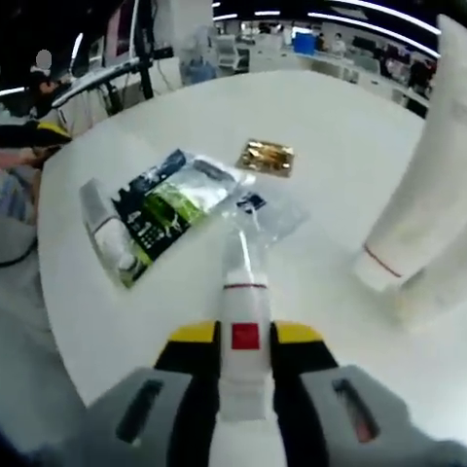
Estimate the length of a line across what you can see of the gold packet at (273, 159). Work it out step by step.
Real span ~ 6.5 cm
Edge pixels: (241, 153), (293, 163)
Span in pixels = sqrt((293 - 241)**2 + (163 - 153)**2) = 53 px
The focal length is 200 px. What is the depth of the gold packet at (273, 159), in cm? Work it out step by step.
Distance from the camera = focal length * real span / span in pixels = 200 * 6.5 / 53 = 24.5 cm
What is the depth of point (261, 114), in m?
0.325
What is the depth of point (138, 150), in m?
0.258
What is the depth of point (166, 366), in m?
0.061
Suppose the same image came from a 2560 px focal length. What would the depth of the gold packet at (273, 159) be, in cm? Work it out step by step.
Distance from the camera = focal length * real span / span in pixels = 2560 * 6.5 / 53 = 314.0 cm
